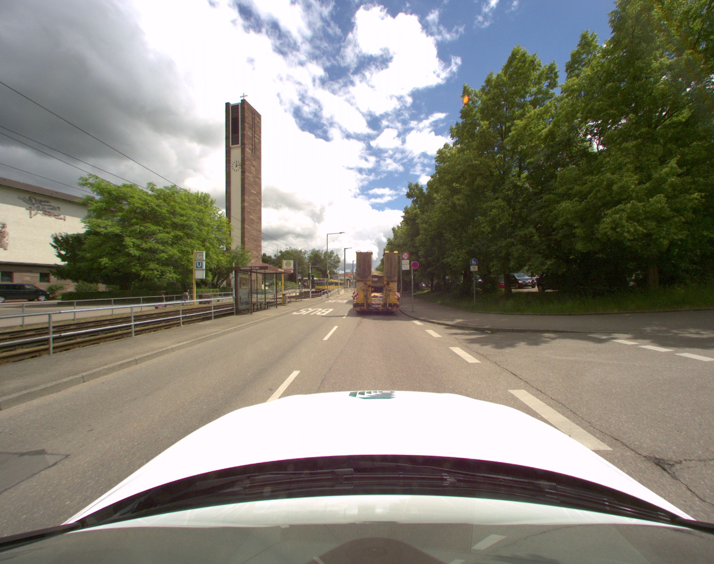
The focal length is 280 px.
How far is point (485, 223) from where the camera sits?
14.5m

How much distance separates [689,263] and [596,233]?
3.68 meters

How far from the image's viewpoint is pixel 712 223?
8187mm

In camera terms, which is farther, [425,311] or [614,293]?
[425,311]

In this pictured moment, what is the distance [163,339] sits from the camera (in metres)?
7.77

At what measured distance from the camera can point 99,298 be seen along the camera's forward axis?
2394 cm

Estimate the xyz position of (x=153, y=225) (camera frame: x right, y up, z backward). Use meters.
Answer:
(-16.61, 4.60, -23.80)

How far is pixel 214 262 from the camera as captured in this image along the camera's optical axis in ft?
109

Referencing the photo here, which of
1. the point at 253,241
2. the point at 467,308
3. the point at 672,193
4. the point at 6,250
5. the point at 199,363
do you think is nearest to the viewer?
the point at 199,363

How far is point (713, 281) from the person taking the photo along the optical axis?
35.3ft

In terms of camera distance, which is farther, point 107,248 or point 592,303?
point 107,248

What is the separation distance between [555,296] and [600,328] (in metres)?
7.61

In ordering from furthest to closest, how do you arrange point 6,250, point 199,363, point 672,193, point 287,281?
1. point 287,281
2. point 6,250
3. point 672,193
4. point 199,363

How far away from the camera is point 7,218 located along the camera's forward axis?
37.1 meters

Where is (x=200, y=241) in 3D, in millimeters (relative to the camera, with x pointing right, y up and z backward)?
(-15152, 3879, -27951)

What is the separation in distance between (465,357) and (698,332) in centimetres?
580

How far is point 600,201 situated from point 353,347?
9903 mm

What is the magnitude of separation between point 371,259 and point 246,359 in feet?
30.5

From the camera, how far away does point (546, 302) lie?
539 inches

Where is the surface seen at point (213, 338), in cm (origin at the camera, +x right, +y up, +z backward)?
(-420, -163, -842)

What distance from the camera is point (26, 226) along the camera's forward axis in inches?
1519

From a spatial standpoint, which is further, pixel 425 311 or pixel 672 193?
pixel 425 311

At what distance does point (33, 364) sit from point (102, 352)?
0.98 m
